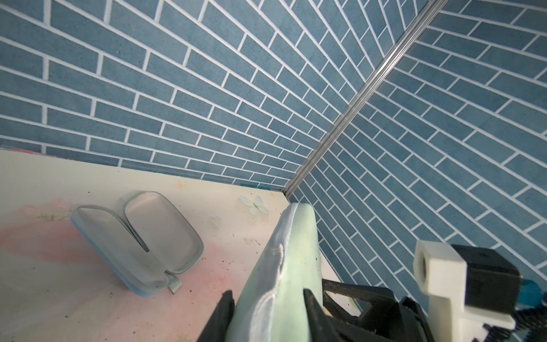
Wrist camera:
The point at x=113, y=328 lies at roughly 0.259m from the camera.
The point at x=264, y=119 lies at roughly 0.574m from the camera.
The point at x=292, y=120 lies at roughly 0.632m from the camera.
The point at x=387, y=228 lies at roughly 0.614m from the camera.
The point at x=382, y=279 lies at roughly 0.611m from the camera.
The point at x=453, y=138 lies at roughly 0.527m from the camera.
